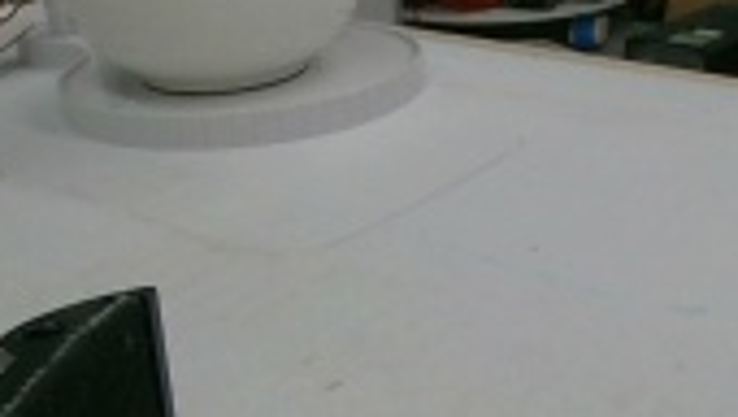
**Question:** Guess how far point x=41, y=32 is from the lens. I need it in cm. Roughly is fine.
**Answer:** 58 centimetres

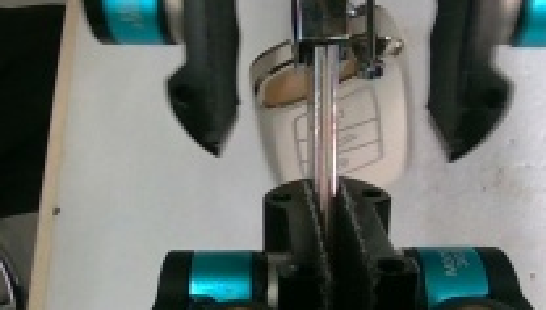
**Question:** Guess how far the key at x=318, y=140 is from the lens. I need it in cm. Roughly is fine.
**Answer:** 9 centimetres

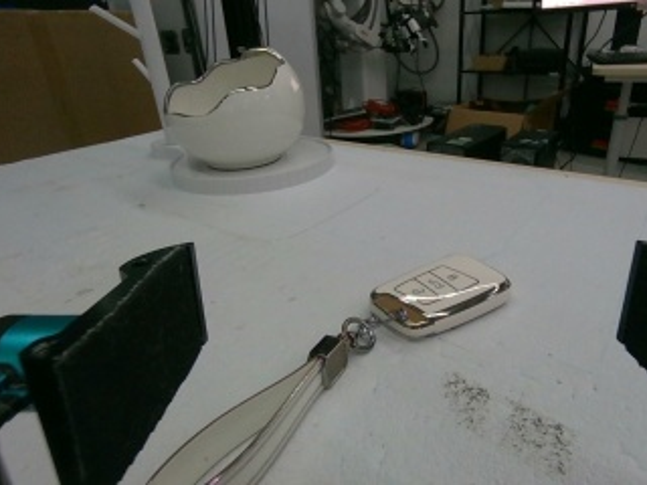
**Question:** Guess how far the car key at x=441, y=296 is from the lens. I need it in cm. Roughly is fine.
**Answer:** 21 centimetres

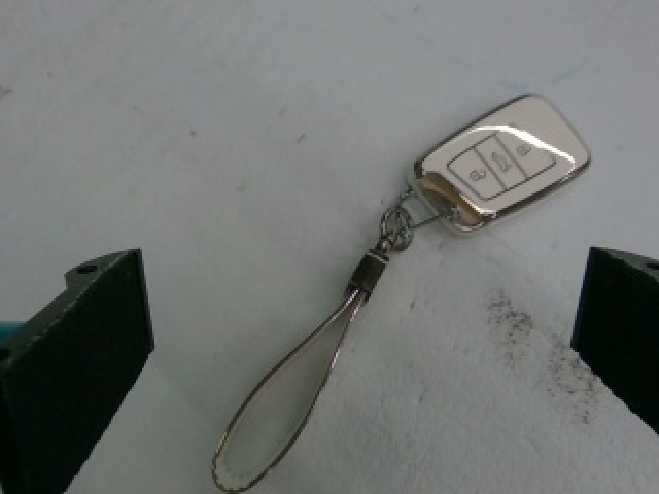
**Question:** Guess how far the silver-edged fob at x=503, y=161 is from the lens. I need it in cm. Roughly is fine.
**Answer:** 18 centimetres

